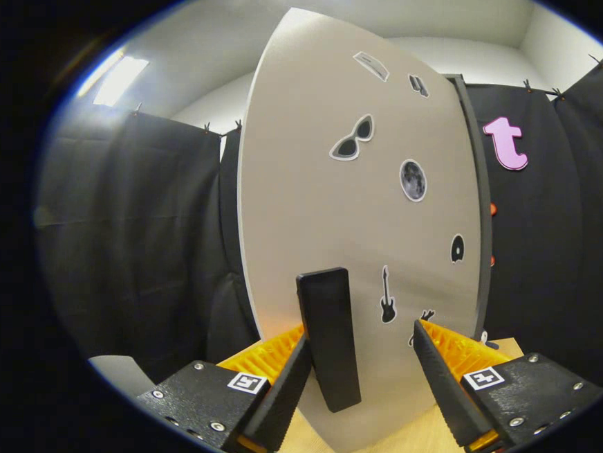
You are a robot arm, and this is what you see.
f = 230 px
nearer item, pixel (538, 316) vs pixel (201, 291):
pixel (538, 316)
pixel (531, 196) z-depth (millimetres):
463
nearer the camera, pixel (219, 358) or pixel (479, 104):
pixel (479, 104)
